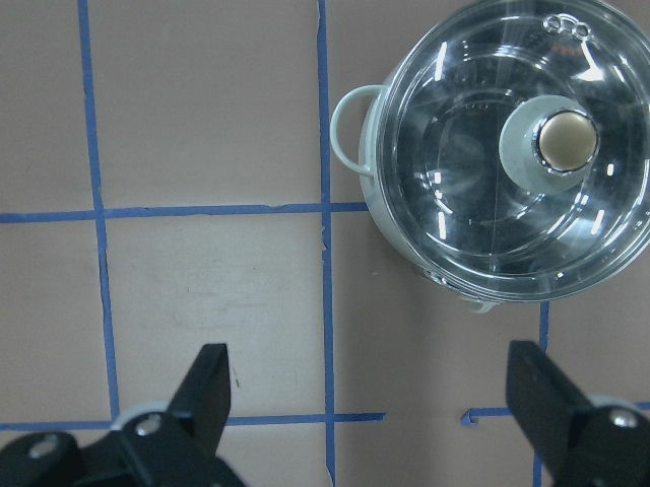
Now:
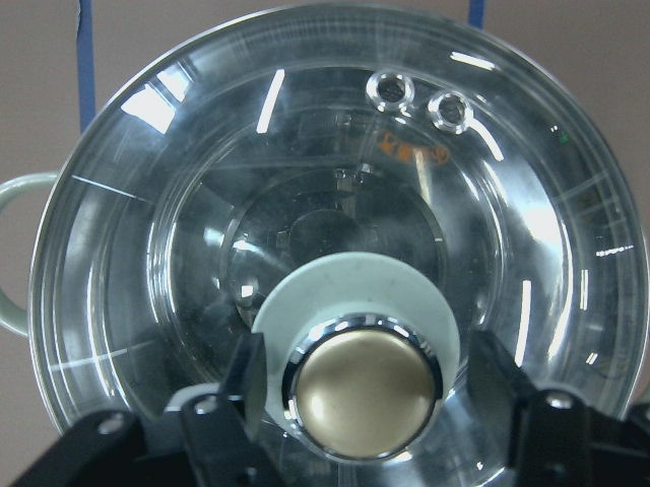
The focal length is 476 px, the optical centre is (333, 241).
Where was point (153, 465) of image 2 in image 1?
on the gripper
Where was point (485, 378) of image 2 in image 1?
on the gripper
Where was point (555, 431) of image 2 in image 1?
on the gripper
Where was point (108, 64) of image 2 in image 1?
[336, 47]
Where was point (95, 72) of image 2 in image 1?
[328, 52]
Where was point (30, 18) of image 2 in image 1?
[290, 22]
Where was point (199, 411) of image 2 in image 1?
on the gripper
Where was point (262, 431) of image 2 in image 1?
on the gripper
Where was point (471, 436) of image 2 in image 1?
on the gripper
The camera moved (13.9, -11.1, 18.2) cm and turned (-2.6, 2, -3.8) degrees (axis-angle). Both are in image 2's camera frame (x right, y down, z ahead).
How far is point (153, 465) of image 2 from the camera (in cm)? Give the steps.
In image 1: it moves with the camera, so can't triangulate
Depth by eye ≈ 8.9 cm
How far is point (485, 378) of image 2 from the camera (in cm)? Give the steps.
In image 1: it moves with the camera, so can't triangulate
Depth by eye ≈ 12.7 cm
